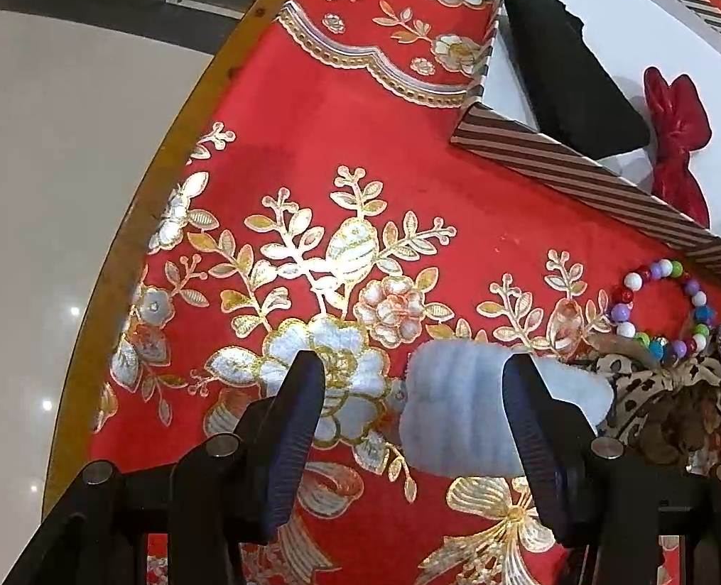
Query: Estimate the camera's range to the fluffy pale-blue scrunchie near (474, 414). Use cm. Round it.
Result: 14
Query: i need the depth for point (290, 359)
Use cm. Round it.
Result: 17
Query: Distance, point (631, 467) to the fluffy pale-blue scrunchie near (474, 414)? Use cm. Round it.
Result: 7
Query: Point (479, 76) is how far from point (220, 180)? Use cm. Round it.
Result: 12
